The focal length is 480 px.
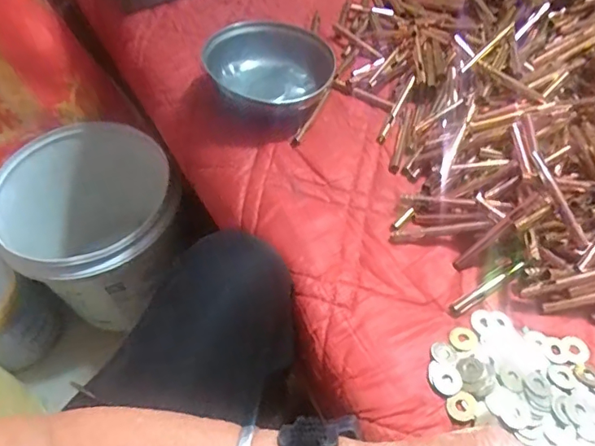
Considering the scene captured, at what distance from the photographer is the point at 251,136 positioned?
0.507 m

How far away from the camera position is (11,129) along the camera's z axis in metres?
0.807

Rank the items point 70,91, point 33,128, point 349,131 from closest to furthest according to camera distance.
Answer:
1. point 349,131
2. point 33,128
3. point 70,91

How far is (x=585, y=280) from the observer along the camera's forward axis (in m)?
0.395

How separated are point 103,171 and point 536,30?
74.4cm

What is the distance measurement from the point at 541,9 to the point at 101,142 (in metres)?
0.688

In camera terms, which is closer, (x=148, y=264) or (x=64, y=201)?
(x=148, y=264)

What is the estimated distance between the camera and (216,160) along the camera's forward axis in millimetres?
512

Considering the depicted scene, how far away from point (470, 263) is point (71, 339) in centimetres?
74.5

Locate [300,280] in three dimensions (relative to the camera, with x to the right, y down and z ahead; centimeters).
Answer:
(0.3, 4.9, 41.6)

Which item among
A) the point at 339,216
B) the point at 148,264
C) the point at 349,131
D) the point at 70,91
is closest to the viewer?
the point at 339,216

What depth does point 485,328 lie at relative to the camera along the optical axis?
15.65 inches

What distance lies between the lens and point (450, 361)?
1.233 ft

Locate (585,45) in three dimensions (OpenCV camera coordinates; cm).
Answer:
(32.1, -19.8, 53.9)

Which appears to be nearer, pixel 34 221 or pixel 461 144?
pixel 461 144

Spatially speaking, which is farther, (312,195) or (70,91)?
(70,91)

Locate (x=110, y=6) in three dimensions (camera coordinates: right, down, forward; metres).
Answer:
(-0.286, -0.331, 0.739)

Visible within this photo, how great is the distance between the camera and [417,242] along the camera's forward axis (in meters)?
0.443

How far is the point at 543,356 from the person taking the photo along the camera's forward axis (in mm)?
385

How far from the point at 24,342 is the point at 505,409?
794mm

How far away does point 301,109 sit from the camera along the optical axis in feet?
1.675

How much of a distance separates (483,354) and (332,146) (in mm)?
248

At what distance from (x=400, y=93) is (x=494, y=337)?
28.3 cm
